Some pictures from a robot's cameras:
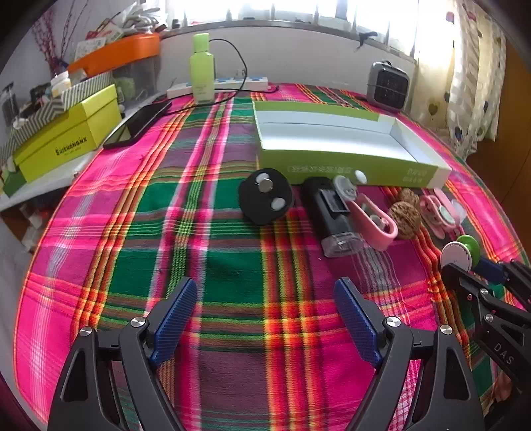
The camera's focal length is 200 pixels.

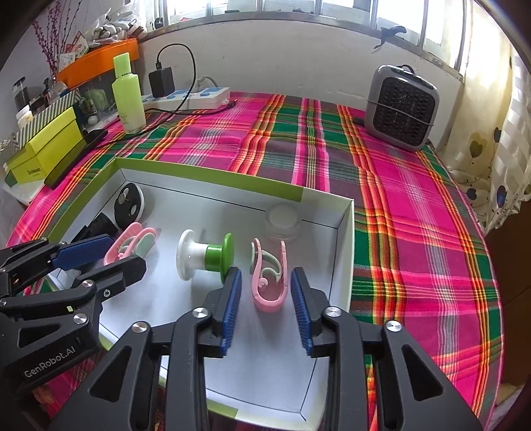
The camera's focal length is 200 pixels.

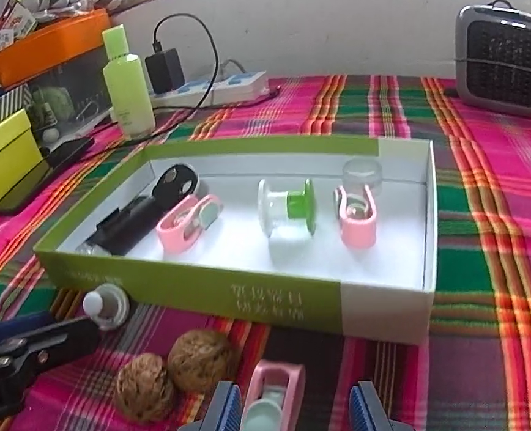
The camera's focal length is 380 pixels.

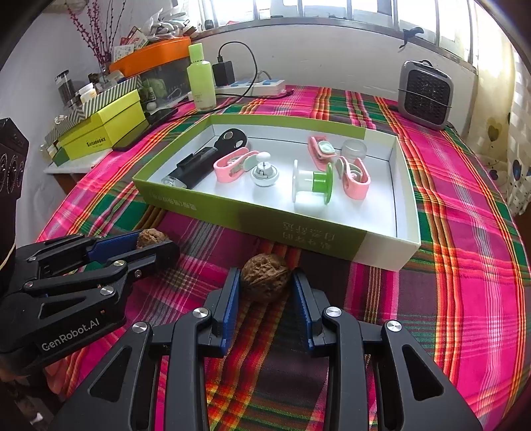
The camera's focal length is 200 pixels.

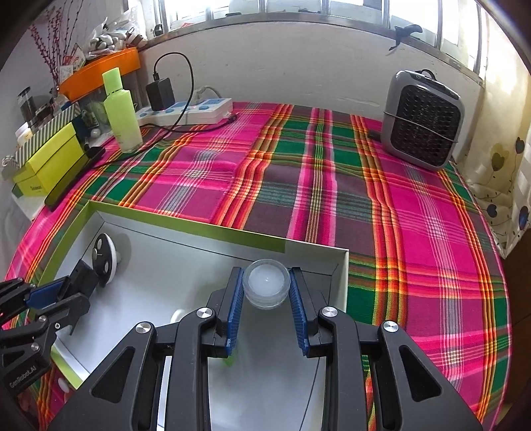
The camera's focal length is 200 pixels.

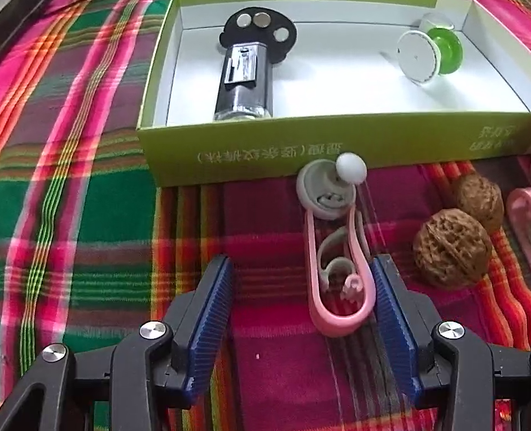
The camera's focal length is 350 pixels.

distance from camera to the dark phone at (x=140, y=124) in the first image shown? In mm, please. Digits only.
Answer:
265
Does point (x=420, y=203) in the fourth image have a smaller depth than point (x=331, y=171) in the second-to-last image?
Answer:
Yes.
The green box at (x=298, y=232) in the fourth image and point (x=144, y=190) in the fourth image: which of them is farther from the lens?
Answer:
point (x=144, y=190) in the fourth image
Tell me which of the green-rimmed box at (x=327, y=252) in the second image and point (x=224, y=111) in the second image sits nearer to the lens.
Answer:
green-rimmed box at (x=327, y=252) in the second image
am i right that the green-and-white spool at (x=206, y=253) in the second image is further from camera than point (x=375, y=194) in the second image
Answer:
No.
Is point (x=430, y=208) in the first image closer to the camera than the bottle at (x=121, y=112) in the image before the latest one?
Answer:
Yes.
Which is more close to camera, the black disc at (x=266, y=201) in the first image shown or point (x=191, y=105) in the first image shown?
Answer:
black disc at (x=266, y=201) in the first image shown
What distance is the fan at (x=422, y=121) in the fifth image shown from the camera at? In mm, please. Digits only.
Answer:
180
